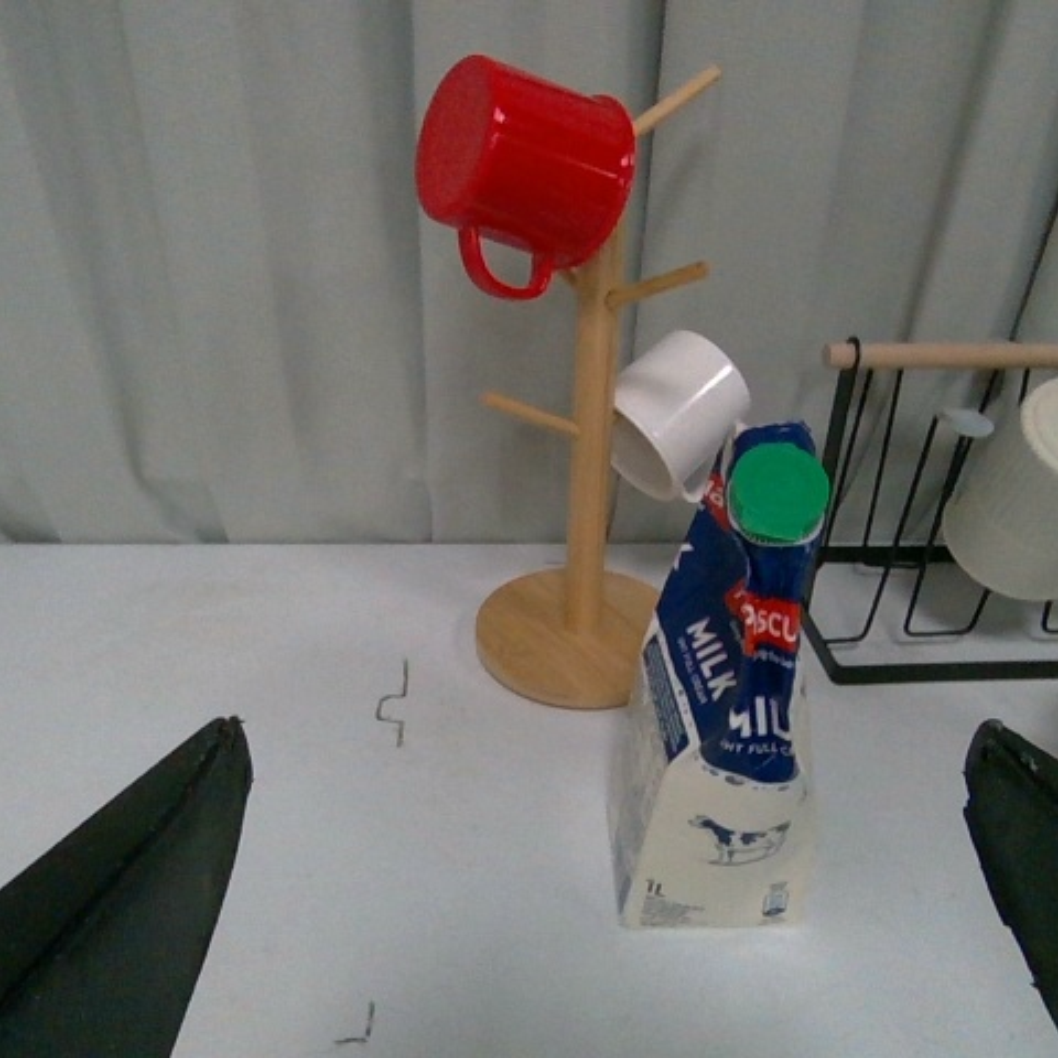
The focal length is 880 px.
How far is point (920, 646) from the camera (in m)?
0.517
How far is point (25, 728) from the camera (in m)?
0.467
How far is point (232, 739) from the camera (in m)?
0.096
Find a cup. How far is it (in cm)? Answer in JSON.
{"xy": [523, 164], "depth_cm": 34.0}
